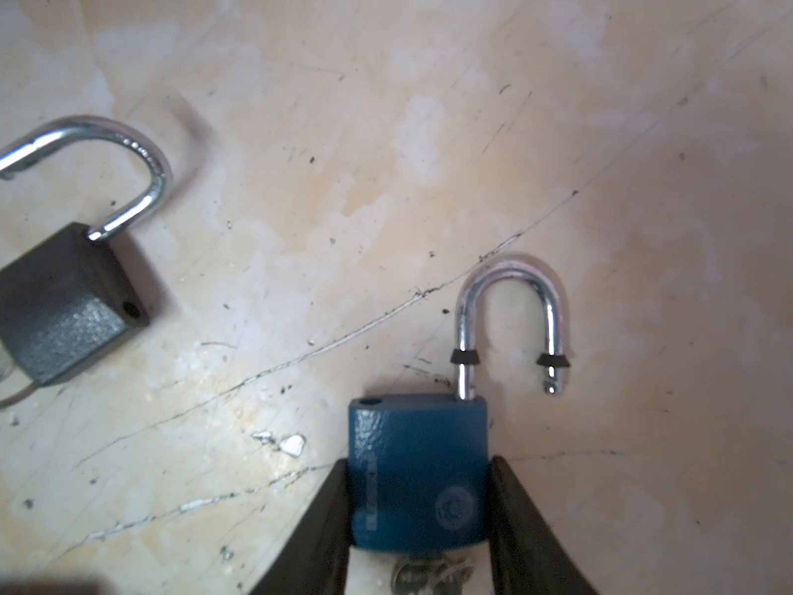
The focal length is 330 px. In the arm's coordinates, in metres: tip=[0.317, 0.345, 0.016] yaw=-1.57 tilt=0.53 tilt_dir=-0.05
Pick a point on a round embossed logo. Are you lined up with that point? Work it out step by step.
Round embossed logo: at (453, 510)
Where the gripper would land: (411, 481)
Offset right in the picture ≈ 0.011 m
Offset up in the picture ≈ -0.002 m
Picture right, in the arm's axes = (cos(yaw), sin(yaw)) = (cos(-1.57), sin(-1.57)) = (0.001, -1.000)
Picture up, in the arm's axes = (-sin(yaw), cos(yaw)) = (1.000, 0.001)
Move = offset right × picture right + offset up × picture up = 0.011 × (0.001, -1.000) + (-0.002) × (1.000, 0.001) = (-0.002, -0.011) m
Target = tip + move = (0.317, 0.345) + (-0.002, -0.011) = (0.315, 0.334) m
Distance to move = √((-0.002)² + (-0.011)²) = 0.011 m
Lined up (within 0.02 m)? 0.011 < 0.02, so yes
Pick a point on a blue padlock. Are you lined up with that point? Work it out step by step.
Blue padlock: at (418, 438)
Where the gripper would land: (411, 481)
Offset right in the picture ≈ 0.002 m
Offset up in the picture ≈ 0.014 m
Picture right, in the arm's axes = (cos(yaw), sin(yaw)) = (cos(-1.57), sin(-1.57)) = (0.001, -1.000)
Picture up, in the arm's axes = (-sin(yaw), cos(yaw)) = (1.000, 0.001)
Move = offset right × picture right + offset up × picture up = 0.002 × (0.001, -1.000) + 0.014 × (1.000, 0.001) = (0.014, -0.002) m
Target = tip + move = (0.317, 0.345) + (0.014, -0.002) = (0.331, 0.343) m
Distance to move = √(0.014² + (-0.002)²) = 0.014 m
Lined up (within 0.02 m)? 0.014 < 0.02, so yes
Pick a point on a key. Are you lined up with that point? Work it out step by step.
Key: at (423, 572)
Where the gripper would land: (411, 481)
Offset right in the picture ≈ 0.004 m
Offset up in the picture ≈ -0.024 m
Picture right, in the arm's axes = (cos(yaw), sin(yaw)) = (cos(-1.57), sin(-1.57)) = (0.001, -1.000)
Picture up, in the arm's axes = (-sin(yaw), cos(yaw)) = (1.000, 0.001)
Move = offset right × picture right + offset up × picture up = 0.004 × (0.001, -1.000) + (-0.024) × (1.000, 0.001) = (-0.024, -0.004) m
Target = tip + move = (0.317, 0.345) + (-0.024, -0.004) = (0.293, 0.341) m
Distance to move = √((-0.024)² + (-0.004)²) = 0.024 m
Lined up (within 0.02 m)? 0.024 ≥ 0.02, so no
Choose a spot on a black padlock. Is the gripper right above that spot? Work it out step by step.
Black padlock: at (62, 303)
Where the gripper would land: (411, 481)
Offset right in the picture ≈ -0.090 m
Offset up in the picture ≈ 0.047 m
Picture right, in the arm's axes = (cos(yaw), sin(yaw)) = (cos(-1.57), sin(-1.57)) = (0.001, -1.000)
Picture up, in the arm's axes = (-sin(yaw), cos(yaw)) = (1.000, 0.001)
Move = offset right × picture right + offset up × picture up = -0.090 × (0.001, -1.000) + 0.047 × (1.000, 0.001) = (0.047, 0.090) m
Target = tip + move = (0.317, 0.345) + (0.047, 0.090) = (0.364, 0.435) m
Distance to move = √(0.047² + 0.090²) = 0.102 m
Lined up (within 0.02 m)? 0.102 ≥ 0.02, so no
